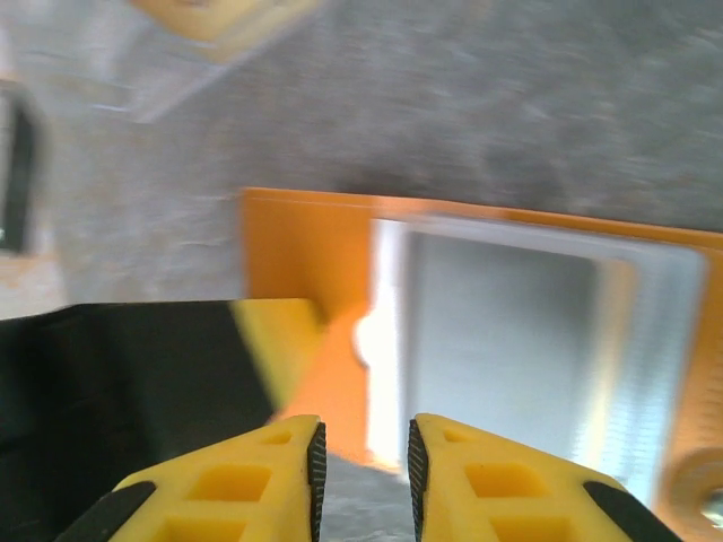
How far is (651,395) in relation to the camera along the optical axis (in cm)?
10.2

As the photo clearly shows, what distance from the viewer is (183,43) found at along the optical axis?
220mm

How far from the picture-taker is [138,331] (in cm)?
11.2

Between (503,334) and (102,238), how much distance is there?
356mm

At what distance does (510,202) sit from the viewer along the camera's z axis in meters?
0.12

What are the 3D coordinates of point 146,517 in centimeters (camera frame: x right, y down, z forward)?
(-2.8, 3.2, 5.5)

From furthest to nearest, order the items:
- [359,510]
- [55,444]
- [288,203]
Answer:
[359,510]
[288,203]
[55,444]

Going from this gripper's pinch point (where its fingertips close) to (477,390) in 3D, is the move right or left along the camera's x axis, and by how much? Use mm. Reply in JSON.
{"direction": "right", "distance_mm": 32}

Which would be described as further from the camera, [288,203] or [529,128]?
[288,203]

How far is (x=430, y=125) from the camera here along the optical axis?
0.448ft

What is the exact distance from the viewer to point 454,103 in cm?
13.0

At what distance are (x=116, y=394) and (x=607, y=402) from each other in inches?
4.75

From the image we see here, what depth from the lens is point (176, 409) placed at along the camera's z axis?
11.4 centimetres

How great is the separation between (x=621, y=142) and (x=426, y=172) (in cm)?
5.6

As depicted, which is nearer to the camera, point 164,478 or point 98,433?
point 164,478

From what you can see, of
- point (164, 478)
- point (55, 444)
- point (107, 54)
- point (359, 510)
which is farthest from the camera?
point (107, 54)

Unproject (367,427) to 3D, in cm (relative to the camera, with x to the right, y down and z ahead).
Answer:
(0.1, 5.9, 16.3)

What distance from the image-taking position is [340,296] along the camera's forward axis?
0.509 feet

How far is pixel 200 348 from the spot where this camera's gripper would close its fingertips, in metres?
0.05

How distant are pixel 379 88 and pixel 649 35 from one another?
0.08 meters

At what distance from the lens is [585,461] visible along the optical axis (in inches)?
4.42

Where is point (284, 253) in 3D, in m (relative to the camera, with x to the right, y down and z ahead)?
(-0.030, -0.005, 0.164)

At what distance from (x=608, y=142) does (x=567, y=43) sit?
0.086 ft

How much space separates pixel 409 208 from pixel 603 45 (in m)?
0.06

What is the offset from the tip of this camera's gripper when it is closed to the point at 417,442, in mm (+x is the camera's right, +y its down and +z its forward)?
(9, -3, -11)

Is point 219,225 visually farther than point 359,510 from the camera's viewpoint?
Yes

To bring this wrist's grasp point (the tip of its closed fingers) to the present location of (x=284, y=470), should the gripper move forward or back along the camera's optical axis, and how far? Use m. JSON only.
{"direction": "back", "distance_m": 0.027}
